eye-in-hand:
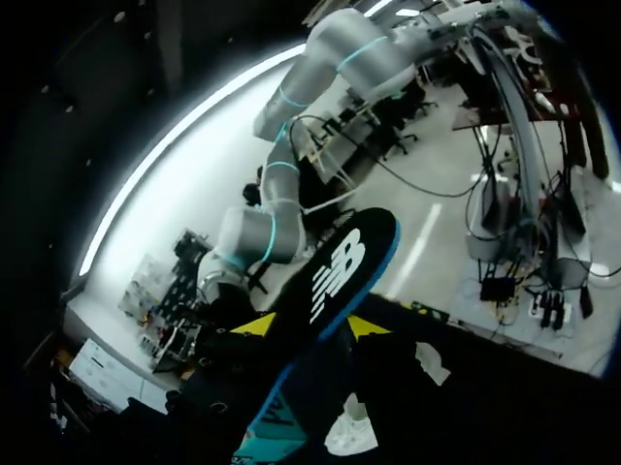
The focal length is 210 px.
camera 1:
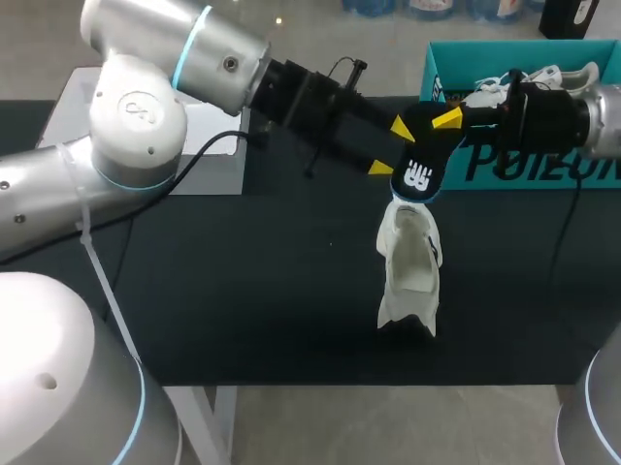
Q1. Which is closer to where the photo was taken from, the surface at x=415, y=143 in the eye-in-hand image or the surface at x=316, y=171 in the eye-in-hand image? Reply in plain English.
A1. Between the surface at x=415, y=143 in the eye-in-hand image and the surface at x=316, y=171 in the eye-in-hand image, the one that comes first in depth is the surface at x=316, y=171 in the eye-in-hand image.

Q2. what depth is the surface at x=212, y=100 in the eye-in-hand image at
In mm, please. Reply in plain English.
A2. The estimated depth of the surface at x=212, y=100 in the eye-in-hand image from the camera is 2182 mm.

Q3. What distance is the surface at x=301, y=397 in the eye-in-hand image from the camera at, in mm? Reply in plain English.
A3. In camera coordinates, the surface at x=301, y=397 in the eye-in-hand image has a depth of 420 mm.

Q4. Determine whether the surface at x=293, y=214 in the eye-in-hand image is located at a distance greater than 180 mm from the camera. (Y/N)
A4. Y

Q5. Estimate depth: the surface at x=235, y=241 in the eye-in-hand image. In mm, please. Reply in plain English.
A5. Measured from the camera, the surface at x=235, y=241 in the eye-in-hand image is 360 mm away.

